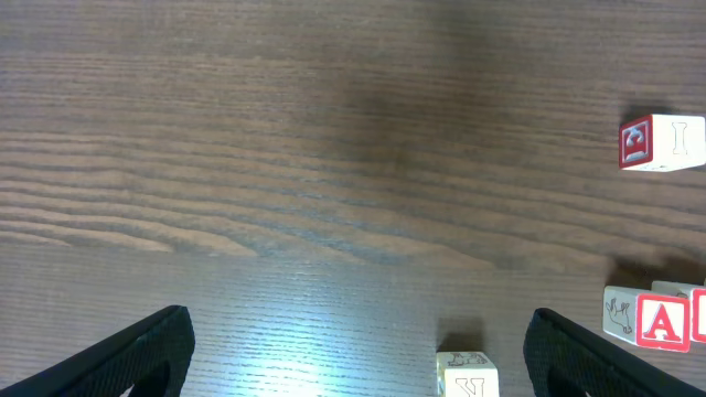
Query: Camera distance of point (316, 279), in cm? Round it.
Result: 24 centimeters
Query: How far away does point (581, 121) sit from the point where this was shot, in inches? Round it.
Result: 10 inches
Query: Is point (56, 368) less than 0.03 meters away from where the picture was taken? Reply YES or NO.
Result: NO
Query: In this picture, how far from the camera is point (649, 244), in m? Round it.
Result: 0.23 meters
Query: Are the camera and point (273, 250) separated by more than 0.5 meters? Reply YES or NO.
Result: NO
